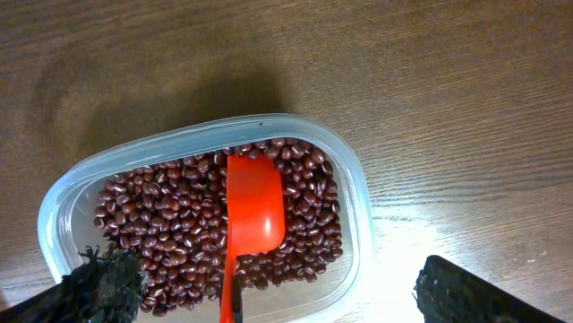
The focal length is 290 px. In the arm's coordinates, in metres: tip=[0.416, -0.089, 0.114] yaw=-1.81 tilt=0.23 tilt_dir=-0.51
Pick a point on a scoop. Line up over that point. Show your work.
Scoop: pixel (255, 209)
Spot straight below the gripper: (277, 206)
Error right in the image ≈ -0.011 m
Error up in the image ≈ 0.000 m
Image right, in the arm's axes = (cos(yaw), sin(yaw)) = (cos(-1.81), sin(-1.81)) = (-0.237, -0.972)
Image up, in the arm's axes = (-sin(yaw), cos(yaw)) = (0.972, -0.237)
Move = error right × image right + error up × image up = -0.011 × (-0.237, -0.972) + 0.000 × (0.972, -0.237) = (0.003, 0.011) m
Goal = tip + move = (0.416, -0.089) + (0.003, 0.011) = (0.419, -0.078) m
Length of the move = √(0.003² + 0.011²) = 0.011 m
Lined up to begin with (within 0.02 m)? 0.011 < 0.02, so yes
